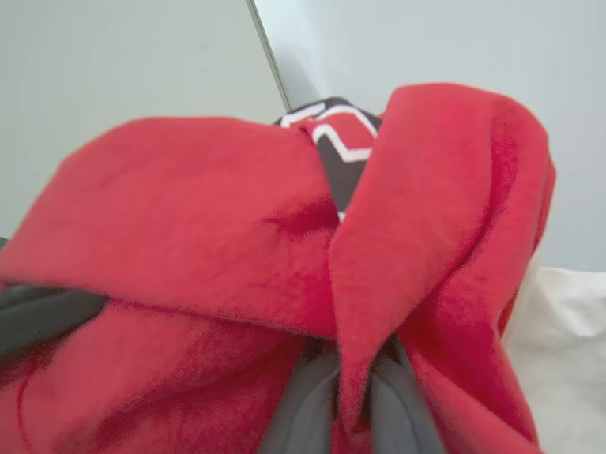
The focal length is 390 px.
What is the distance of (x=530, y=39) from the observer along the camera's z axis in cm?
58.2

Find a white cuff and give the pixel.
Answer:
[597,376]

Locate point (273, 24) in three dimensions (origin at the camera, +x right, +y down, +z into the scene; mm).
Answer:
(-49, -355, 741)

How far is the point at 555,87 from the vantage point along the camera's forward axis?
58.2 cm

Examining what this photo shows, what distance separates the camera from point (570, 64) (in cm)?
55.0

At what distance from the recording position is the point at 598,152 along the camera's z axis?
564 mm

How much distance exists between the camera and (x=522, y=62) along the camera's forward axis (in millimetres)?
608

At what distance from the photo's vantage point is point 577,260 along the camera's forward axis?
0.66m

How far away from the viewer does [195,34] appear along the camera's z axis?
62.2cm

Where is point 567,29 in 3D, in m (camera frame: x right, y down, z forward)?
(0.378, -0.288, 0.534)

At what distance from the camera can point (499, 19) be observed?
1.772ft

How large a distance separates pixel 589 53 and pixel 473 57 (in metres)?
0.16
